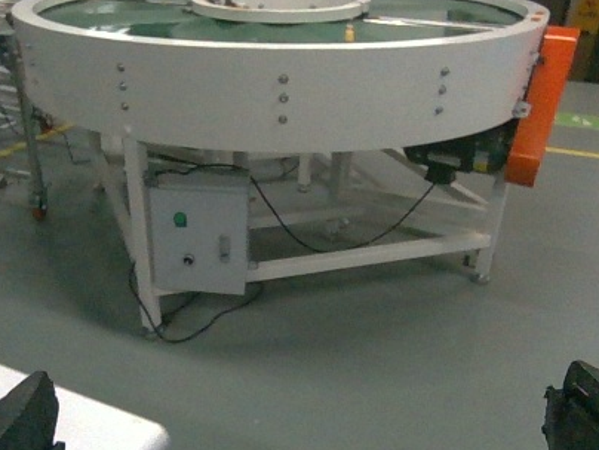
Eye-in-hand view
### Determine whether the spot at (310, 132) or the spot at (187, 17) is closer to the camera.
The spot at (310, 132)

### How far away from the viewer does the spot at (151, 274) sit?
1.61 metres

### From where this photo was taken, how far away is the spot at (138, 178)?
1.48 metres

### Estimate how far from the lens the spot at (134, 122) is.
1.41 metres

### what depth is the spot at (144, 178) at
1.50 metres

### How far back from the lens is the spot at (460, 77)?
1.45 metres

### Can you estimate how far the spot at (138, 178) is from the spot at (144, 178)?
0.02 metres

